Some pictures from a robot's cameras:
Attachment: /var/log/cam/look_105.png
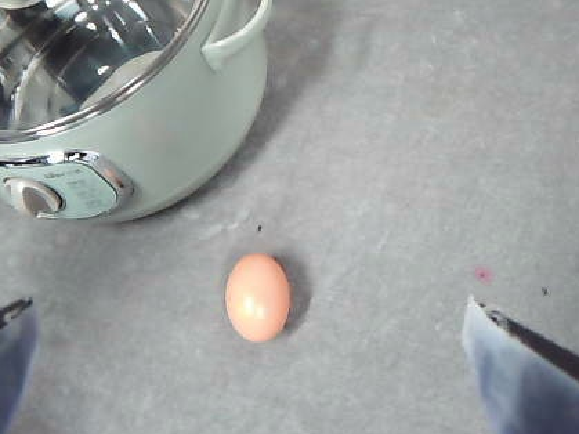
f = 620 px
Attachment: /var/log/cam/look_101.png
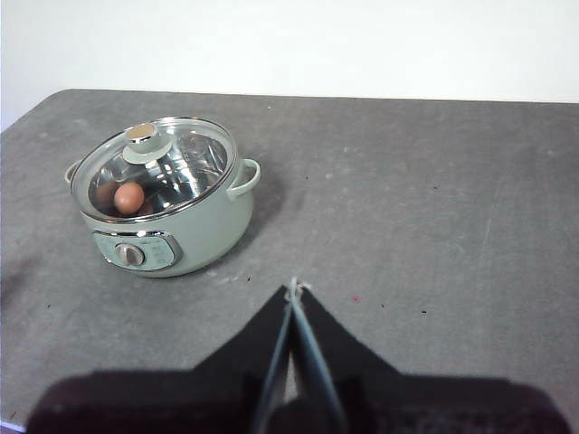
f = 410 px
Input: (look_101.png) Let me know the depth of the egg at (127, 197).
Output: 62.8 centimeters
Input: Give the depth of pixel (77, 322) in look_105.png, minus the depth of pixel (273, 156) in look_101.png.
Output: -32.4 centimeters
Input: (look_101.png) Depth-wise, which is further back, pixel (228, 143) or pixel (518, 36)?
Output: Pixel (518, 36)
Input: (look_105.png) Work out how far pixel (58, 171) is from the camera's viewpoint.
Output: 38.9 centimeters
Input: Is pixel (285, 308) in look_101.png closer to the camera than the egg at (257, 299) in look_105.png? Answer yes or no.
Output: Yes
